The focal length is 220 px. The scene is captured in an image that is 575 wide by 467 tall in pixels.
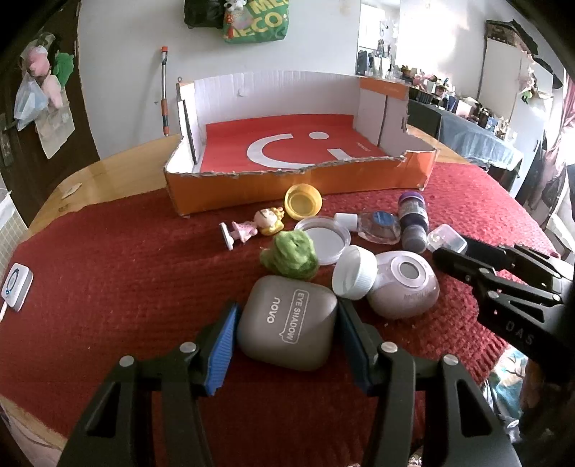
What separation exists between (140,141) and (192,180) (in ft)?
5.242

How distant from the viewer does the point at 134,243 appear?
16.1cm

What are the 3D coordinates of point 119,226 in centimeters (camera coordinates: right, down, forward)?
(-17.5, -2.4, 17.7)

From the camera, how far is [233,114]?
301 millimetres

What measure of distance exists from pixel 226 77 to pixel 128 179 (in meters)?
0.215

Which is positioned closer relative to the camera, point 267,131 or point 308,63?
point 267,131

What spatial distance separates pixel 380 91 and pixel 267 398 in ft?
1.273

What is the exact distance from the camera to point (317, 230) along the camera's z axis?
16.7 cm

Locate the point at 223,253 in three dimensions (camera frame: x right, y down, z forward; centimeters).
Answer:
(-4.7, 0.3, 15.5)

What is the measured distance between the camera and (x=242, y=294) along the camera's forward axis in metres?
0.133

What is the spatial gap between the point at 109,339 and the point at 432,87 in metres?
1.702

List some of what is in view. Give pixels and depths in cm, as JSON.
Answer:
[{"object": "grey eye-shadow case", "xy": [288, 322], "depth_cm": 10.4}, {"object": "torn orange cardboard box", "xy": [298, 180], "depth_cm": 18.1}, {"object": "pink doll", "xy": [252, 228], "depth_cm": 16.6}]

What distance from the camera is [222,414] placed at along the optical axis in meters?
0.084

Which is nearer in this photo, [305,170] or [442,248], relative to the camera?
[442,248]

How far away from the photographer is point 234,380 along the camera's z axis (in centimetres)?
9.7

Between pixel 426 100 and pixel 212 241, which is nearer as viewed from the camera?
pixel 212 241

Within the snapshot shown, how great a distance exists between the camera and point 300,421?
3.28 inches

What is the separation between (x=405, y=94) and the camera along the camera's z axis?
221 mm
